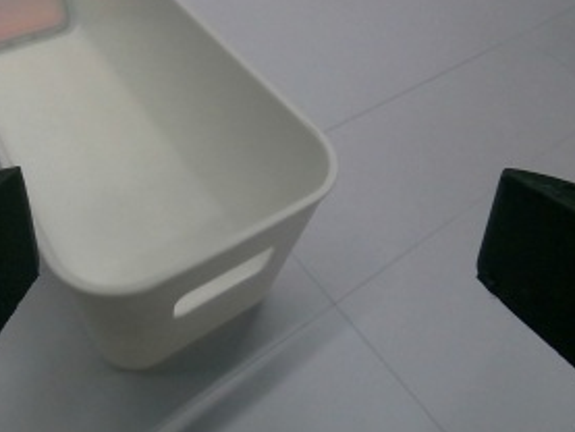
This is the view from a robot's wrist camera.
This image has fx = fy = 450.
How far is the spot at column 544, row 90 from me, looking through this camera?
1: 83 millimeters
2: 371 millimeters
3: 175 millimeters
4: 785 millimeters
2
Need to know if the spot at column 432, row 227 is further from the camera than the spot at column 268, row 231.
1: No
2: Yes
2
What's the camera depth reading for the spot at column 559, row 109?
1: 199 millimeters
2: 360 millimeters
2
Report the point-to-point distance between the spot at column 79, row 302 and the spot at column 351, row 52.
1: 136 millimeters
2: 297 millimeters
2
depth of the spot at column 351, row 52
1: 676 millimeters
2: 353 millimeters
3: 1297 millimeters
2
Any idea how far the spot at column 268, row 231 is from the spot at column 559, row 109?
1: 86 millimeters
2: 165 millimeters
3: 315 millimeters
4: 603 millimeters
3
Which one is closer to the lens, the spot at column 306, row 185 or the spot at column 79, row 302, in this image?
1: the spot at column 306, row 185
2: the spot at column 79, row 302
2
